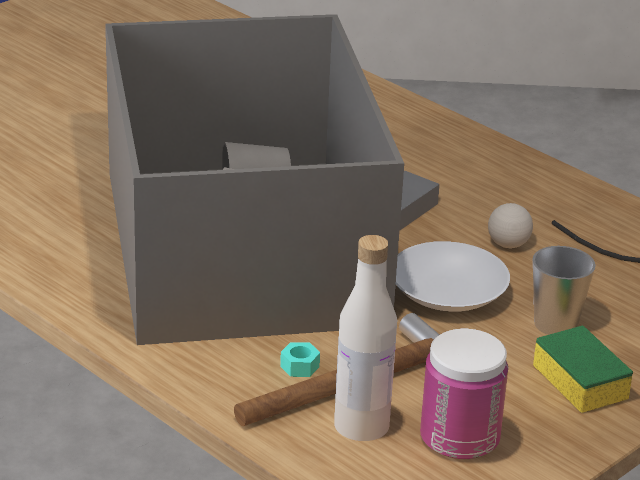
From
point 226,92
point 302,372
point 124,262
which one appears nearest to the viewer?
point 302,372

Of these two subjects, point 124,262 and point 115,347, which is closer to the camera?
point 115,347

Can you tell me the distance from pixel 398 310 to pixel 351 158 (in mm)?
225

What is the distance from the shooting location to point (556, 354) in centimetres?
195.7

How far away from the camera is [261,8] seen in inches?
177.44

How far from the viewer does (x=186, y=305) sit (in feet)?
6.534

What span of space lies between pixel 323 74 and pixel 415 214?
225mm

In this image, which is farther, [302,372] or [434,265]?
[434,265]

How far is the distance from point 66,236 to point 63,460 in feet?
3.595

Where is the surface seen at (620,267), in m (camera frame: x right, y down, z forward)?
(0.376, 0.034, 2.191)

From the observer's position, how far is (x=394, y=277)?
2.023m

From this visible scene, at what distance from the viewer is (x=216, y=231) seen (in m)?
1.947

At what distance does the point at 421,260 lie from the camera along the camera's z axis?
7.082 feet

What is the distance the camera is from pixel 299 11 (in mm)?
4509

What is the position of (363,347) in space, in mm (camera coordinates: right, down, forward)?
(45, 111, 1810)

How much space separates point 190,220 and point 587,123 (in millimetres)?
2641

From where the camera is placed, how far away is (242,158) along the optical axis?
7.351 ft
